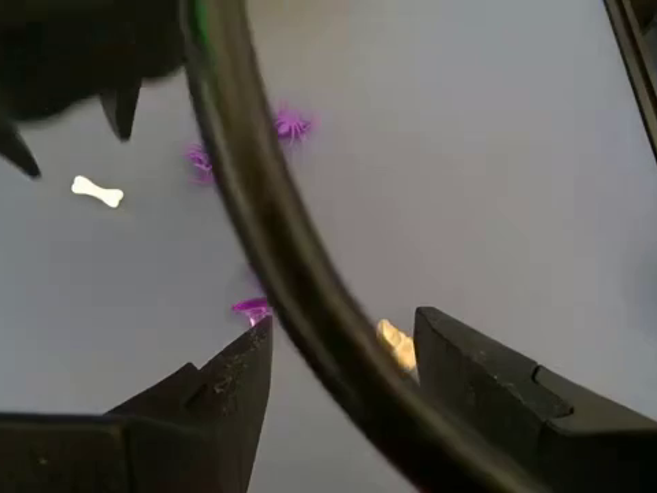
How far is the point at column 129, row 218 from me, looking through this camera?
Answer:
21.1 centimetres
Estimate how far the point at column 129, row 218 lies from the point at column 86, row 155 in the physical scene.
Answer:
4.4 centimetres
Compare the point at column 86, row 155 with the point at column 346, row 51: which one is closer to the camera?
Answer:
The point at column 86, row 155
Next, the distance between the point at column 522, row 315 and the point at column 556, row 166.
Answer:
10.0 centimetres
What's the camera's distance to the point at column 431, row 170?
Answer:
25.4 centimetres
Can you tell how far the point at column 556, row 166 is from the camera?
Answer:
27.1 centimetres
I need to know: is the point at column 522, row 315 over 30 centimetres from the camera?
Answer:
No
